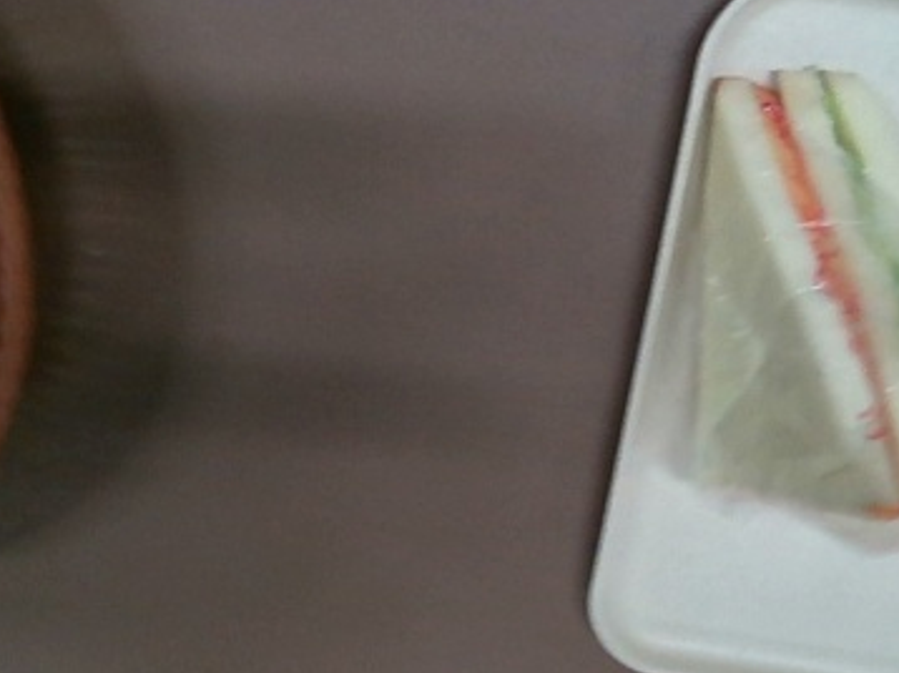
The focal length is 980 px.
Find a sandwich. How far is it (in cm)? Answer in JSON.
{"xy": [834, 395], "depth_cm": 27.4}
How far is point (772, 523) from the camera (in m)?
0.362
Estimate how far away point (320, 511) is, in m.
0.384
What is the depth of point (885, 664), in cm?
37.6
